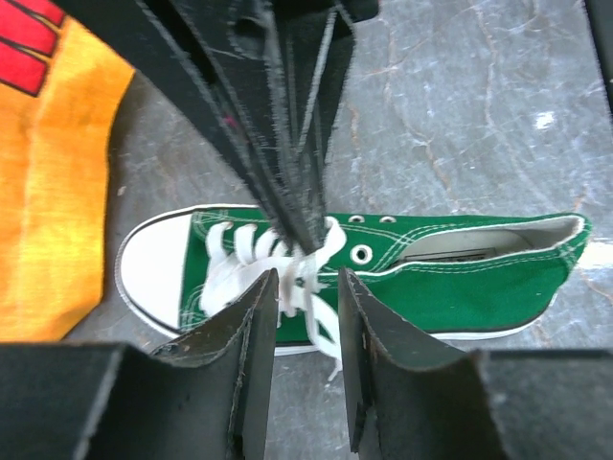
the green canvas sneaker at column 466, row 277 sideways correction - right 3 inches
